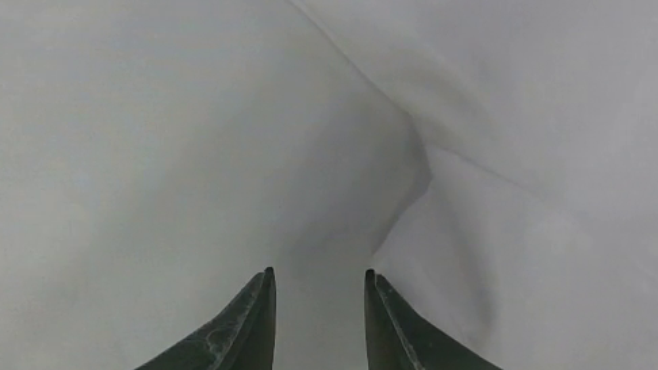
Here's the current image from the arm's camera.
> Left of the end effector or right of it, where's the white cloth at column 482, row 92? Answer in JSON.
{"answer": "right"}
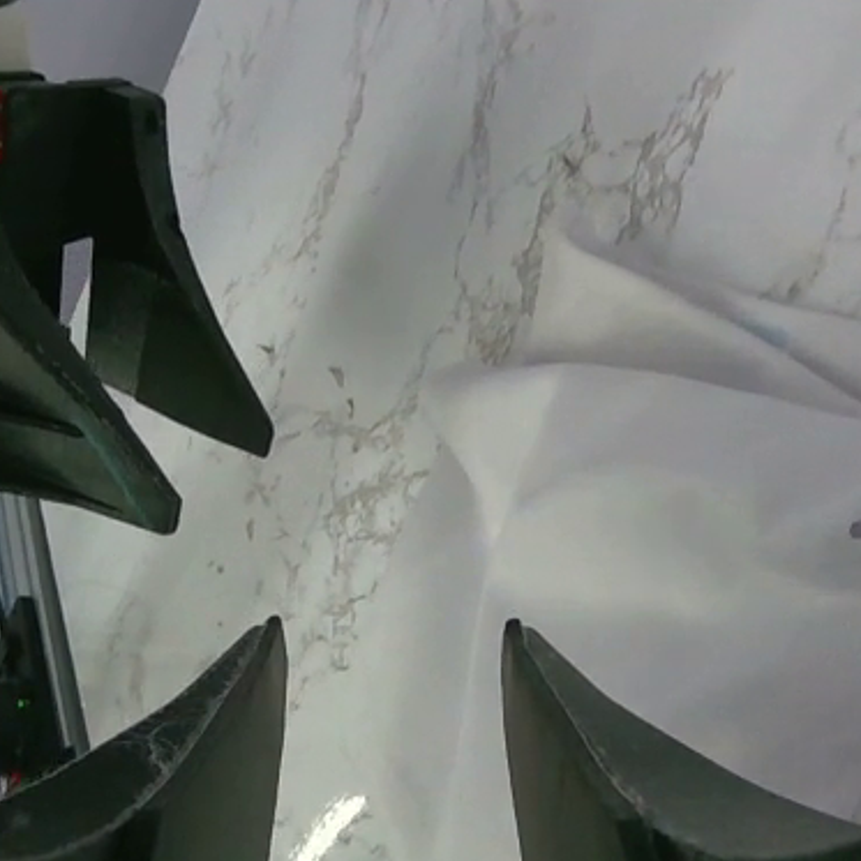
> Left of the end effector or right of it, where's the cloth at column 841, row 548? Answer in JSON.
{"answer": "right"}
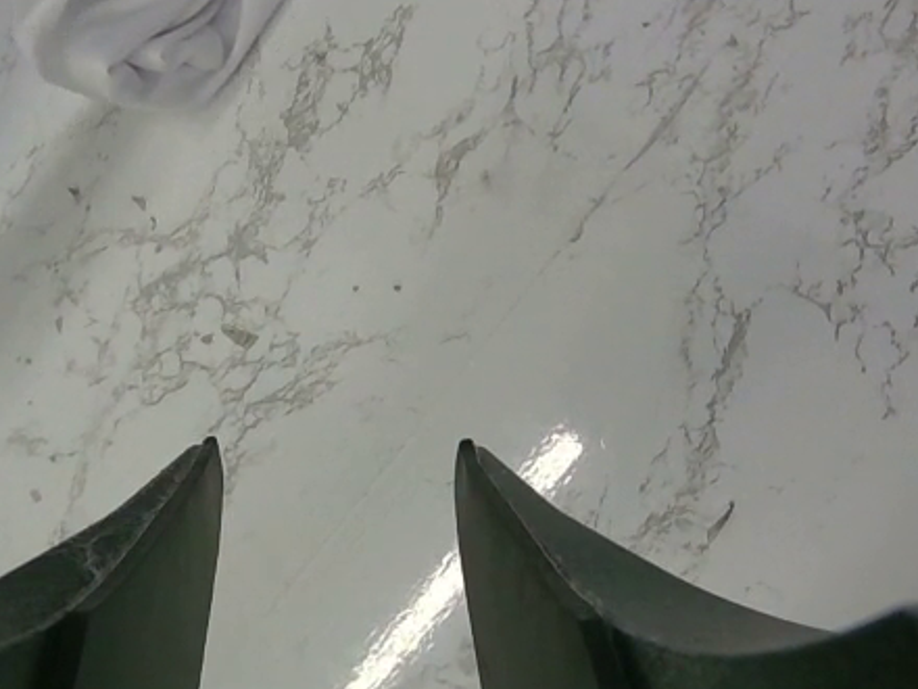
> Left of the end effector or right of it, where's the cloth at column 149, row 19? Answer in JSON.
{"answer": "left"}
